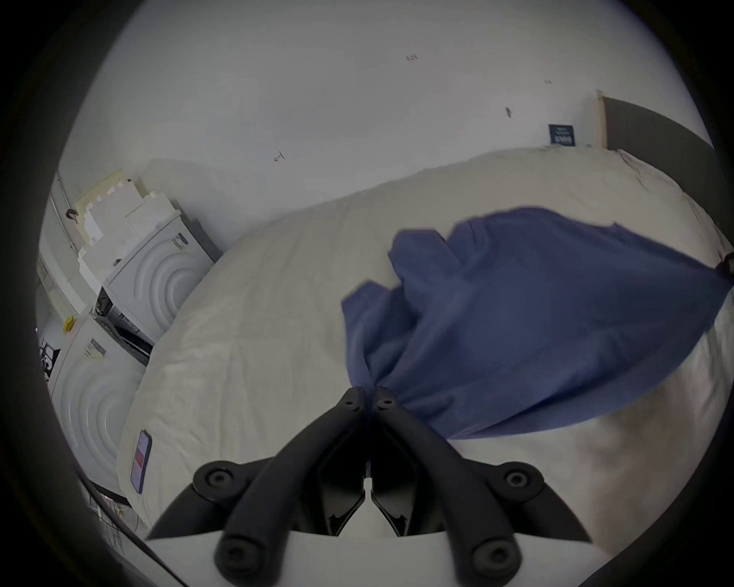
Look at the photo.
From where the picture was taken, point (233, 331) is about 38.2 centimetres away.
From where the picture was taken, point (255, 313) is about 39.6 centimetres away.
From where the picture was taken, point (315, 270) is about 42.9 centimetres away.
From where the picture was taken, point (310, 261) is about 46.6 centimetres away.
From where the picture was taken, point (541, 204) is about 32.9 centimetres away.
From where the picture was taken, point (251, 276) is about 53.3 centimetres away.
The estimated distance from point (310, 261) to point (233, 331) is 22.3 centimetres.
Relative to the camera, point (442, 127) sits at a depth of 64.5 centimetres.
